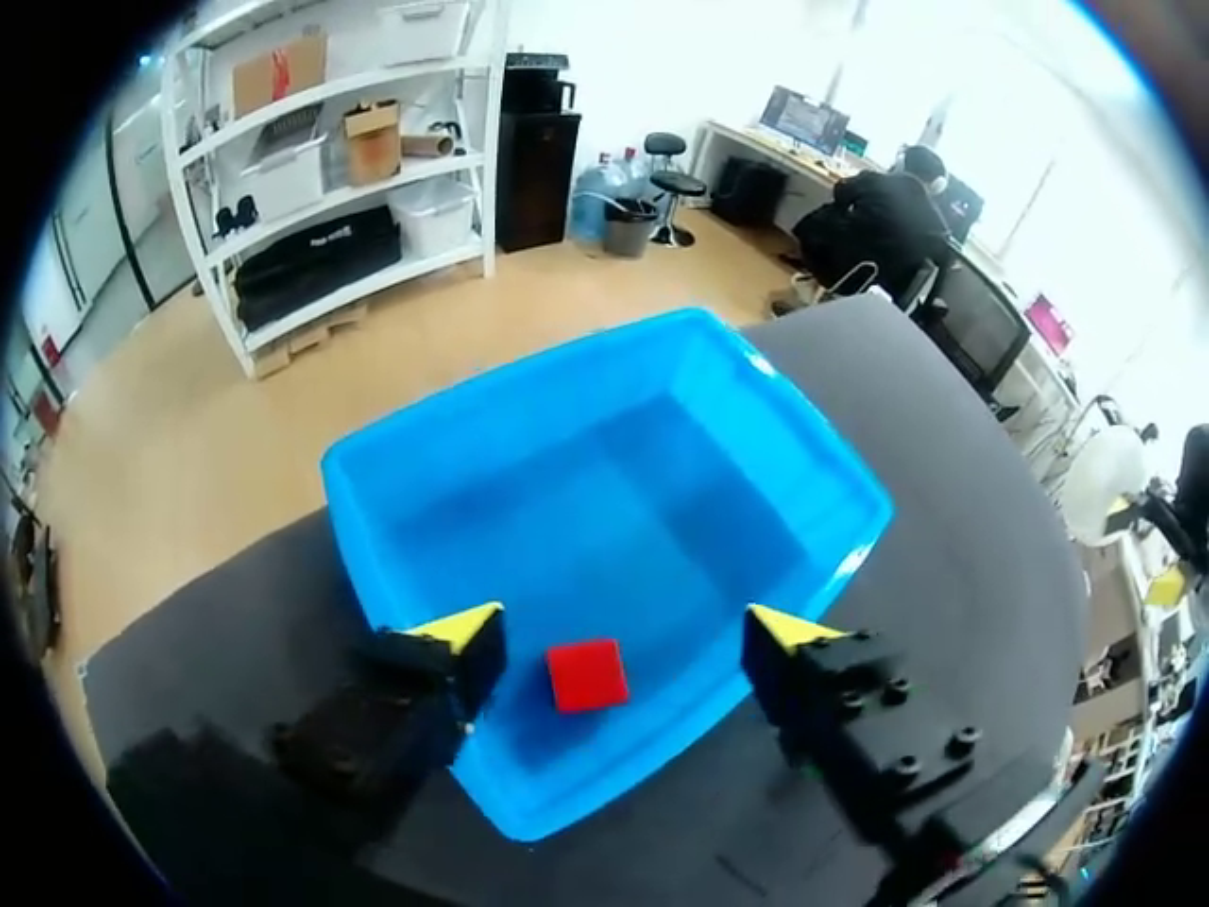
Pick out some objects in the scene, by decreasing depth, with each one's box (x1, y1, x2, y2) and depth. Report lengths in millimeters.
1. black case: [712, 157, 788, 227]; 2077 mm
2. trash can: [603, 198, 657, 259]; 1615 mm
3. black stool: [644, 132, 707, 248]; 1605 mm
4. white metal shelf: [244, 236, 484, 353]; 1252 mm
5. white plastic box: [387, 178, 476, 259]; 1154 mm
6. blue plastic bin: [321, 310, 892, 841]; 237 mm
7. red cube: [546, 639, 629, 712]; 145 mm

